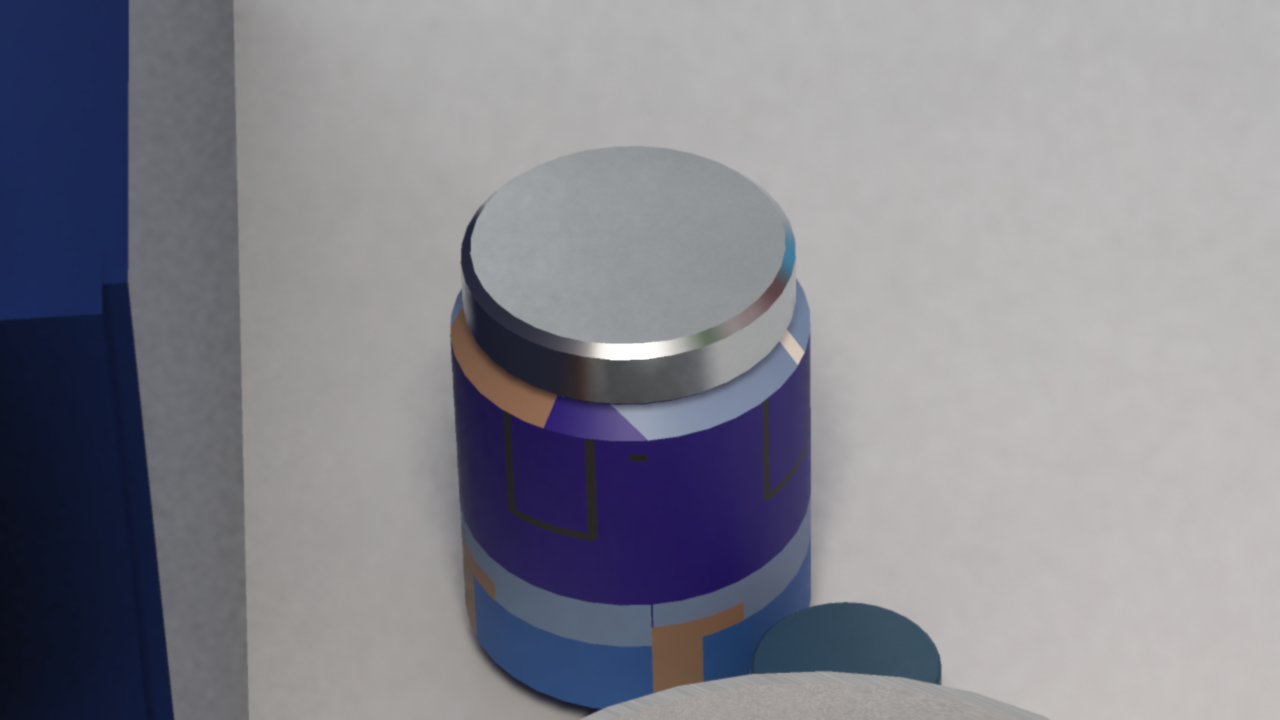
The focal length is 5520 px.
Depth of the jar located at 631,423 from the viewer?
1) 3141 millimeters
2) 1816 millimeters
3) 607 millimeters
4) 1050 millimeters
4
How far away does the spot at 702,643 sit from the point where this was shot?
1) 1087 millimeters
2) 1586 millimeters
1
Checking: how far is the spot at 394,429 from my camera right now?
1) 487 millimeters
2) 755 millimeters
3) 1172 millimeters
3
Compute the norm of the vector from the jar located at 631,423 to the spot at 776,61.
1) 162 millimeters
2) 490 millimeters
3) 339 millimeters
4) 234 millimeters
4
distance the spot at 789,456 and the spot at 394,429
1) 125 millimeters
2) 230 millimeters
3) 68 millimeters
1
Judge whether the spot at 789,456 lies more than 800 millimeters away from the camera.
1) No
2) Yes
2
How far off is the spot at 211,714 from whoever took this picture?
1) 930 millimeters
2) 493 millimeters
1
